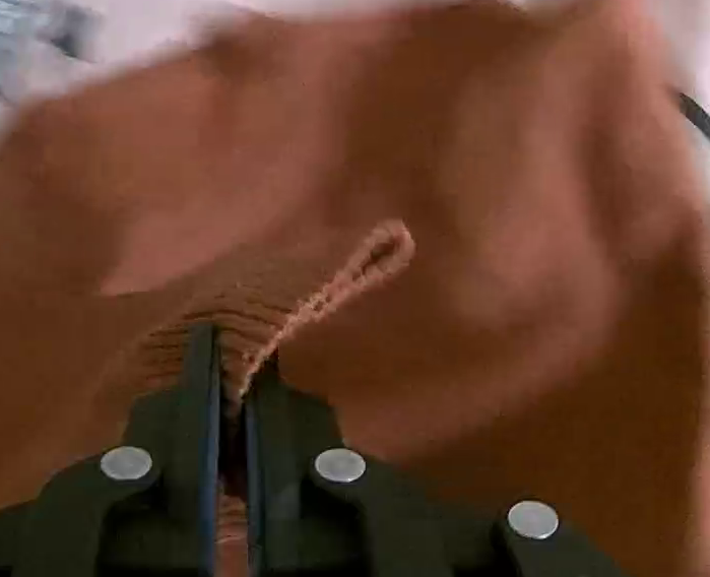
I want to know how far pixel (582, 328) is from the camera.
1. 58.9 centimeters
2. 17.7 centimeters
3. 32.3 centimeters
2.
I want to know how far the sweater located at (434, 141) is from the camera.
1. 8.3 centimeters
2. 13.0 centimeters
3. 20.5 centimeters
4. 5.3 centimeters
3.
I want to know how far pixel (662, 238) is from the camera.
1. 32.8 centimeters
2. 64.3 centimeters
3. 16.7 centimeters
3.
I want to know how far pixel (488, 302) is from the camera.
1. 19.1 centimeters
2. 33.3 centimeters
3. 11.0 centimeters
1.
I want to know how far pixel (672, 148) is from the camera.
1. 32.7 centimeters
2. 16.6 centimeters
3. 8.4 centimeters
2.
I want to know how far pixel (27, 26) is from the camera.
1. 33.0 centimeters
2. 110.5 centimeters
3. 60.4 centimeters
1.
